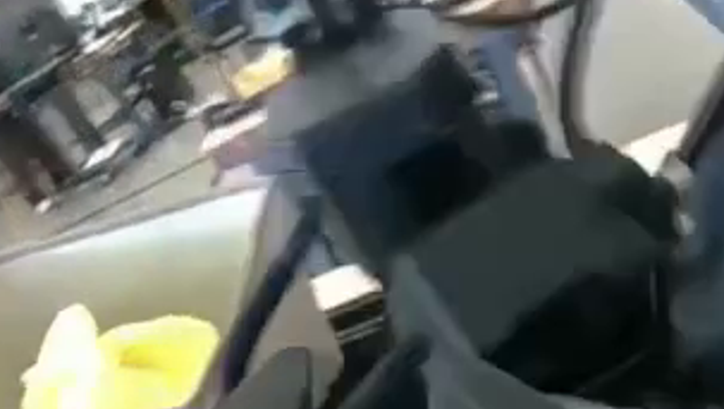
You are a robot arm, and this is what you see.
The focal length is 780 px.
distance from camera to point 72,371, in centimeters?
51.5 centimeters

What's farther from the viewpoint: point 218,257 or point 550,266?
point 218,257

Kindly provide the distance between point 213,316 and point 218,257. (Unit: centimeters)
5.7 centimeters

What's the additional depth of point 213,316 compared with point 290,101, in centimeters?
46.0 centimeters

